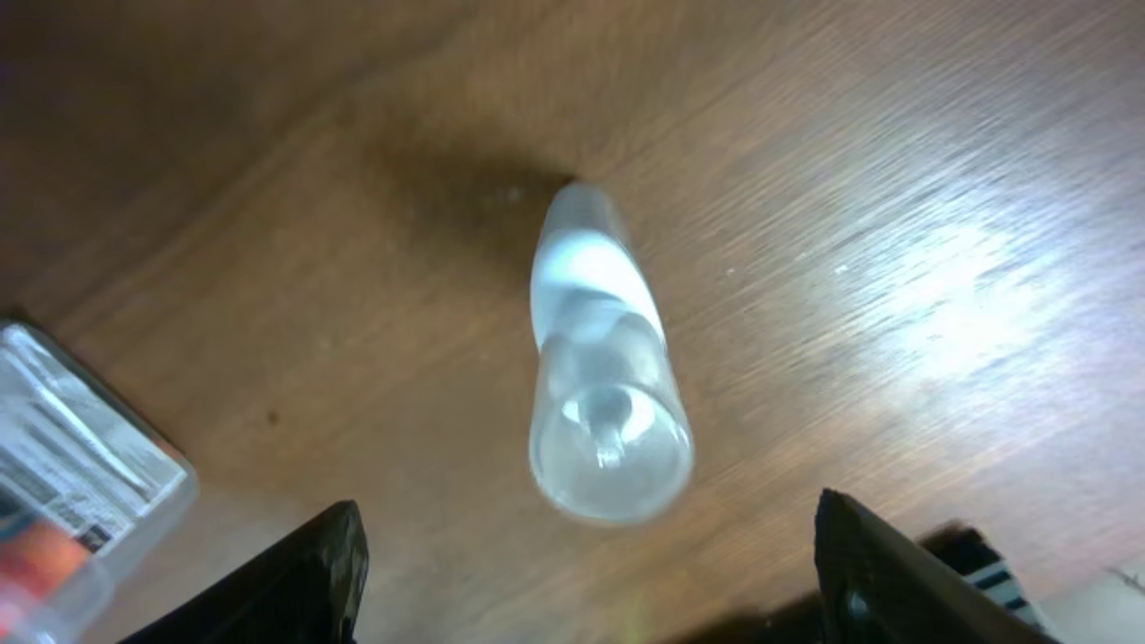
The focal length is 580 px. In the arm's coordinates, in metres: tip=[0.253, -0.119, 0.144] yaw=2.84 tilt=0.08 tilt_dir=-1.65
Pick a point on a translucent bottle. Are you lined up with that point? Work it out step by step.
Translucent bottle: at (610, 439)
Spot straight below the gripper: (570, 430)
Error right in the image ≈ 0.009 m
Error up in the image ≈ -0.002 m
Image right, in the arm's axes = (cos(yaw), sin(yaw)) = (cos(2.84), sin(2.84)) = (-0.955, 0.297)
Image up, in the arm's axes = (-sin(yaw), cos(yaw)) = (-0.297, -0.955)
Move = error right × image right + error up × image up = 0.009 × (-0.955, 0.297) + (-0.002) × (-0.297, -0.955) = (-0.008, 0.005) m
New position = tip + move = (0.253, -0.119) + (-0.008, 0.005) = (0.245, -0.114) m
Length of the move = √((-0.008)² + 0.005²) = 0.009 m
Lined up (within 0.02 m)? 0.009 < 0.02, so yes
